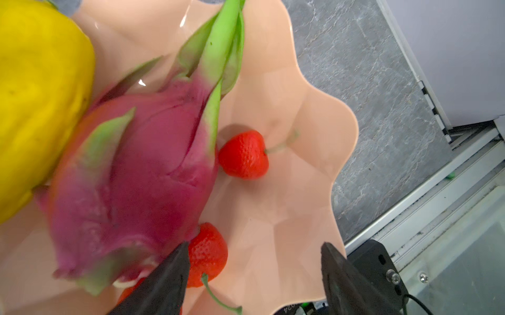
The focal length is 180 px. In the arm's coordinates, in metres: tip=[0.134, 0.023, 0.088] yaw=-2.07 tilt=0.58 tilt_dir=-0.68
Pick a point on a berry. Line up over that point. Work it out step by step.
Berry: pixel (209, 252)
Spot straight below the gripper: (245, 221)
Error right in the image ~ -0.026 m
Error up in the image ~ -0.009 m
Image right, in the arm's axes = (cos(yaw), sin(yaw)) = (cos(-2.07), sin(-2.07)) = (-0.479, -0.878)
Image up, in the arm's axes = (-sin(yaw), cos(yaw)) = (0.878, -0.479)
Move = error right * image right + error up * image up = -0.026 * (-0.479, -0.878) + (-0.009) * (0.878, -0.479) = (0.005, 0.027) m
Target = tip + move = (0.134, 0.023) + (0.005, 0.027) = (0.139, 0.050) m
Distance to move = sqrt(0.005**2 + 0.027**2) = 0.027 m
Lined up before the move (within 0.02 m)? 0.027 >= 0.02, so no
